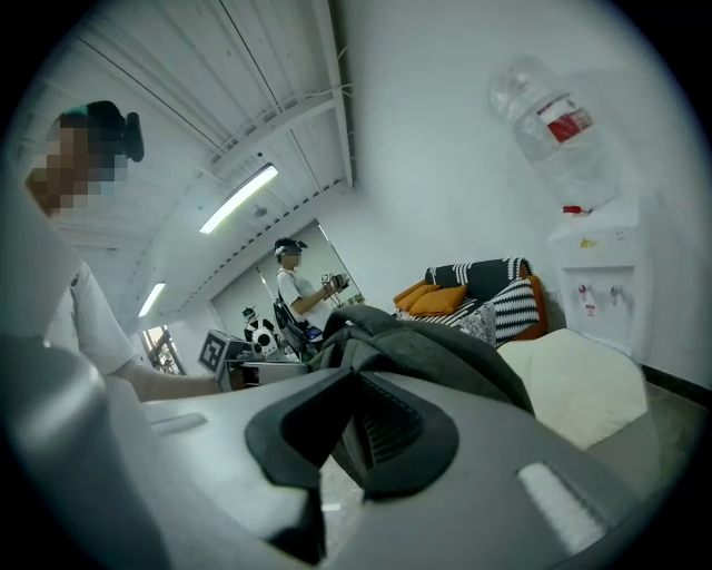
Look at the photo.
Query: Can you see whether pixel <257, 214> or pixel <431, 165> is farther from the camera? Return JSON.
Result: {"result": "pixel <257, 214>"}
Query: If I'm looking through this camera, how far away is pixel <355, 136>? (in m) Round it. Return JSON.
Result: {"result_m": 1.7}
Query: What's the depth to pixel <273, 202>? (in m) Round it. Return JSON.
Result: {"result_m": 2.4}
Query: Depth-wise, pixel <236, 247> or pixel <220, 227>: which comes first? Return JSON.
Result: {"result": "pixel <220, 227>"}
